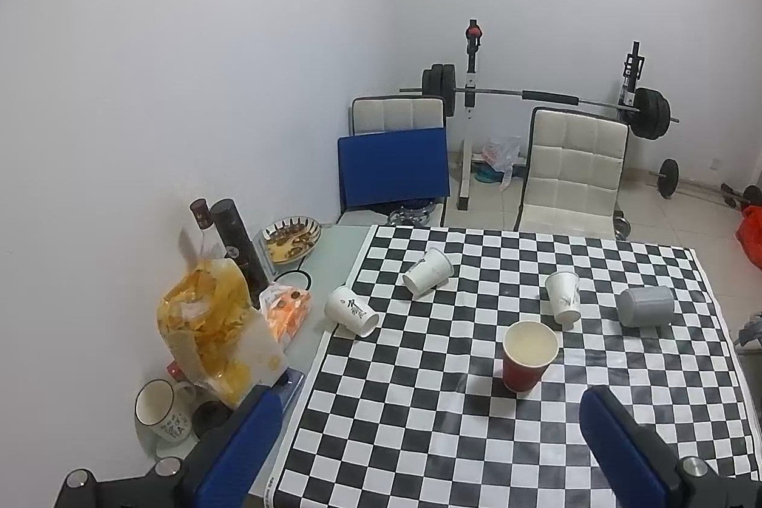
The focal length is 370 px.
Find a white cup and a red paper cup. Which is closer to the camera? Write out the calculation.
White cup: at (564, 296), depth: about 70.6 cm
Red paper cup: at (528, 356), depth: about 57.6 cm
Depths: 57.6 < 70.6
Answer: red paper cup
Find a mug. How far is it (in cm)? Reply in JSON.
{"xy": [163, 411], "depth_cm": 52.1}
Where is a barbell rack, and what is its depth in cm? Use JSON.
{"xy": [548, 95], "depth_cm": 196.5}
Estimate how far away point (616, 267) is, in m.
0.842
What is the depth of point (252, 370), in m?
0.574
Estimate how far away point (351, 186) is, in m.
1.516
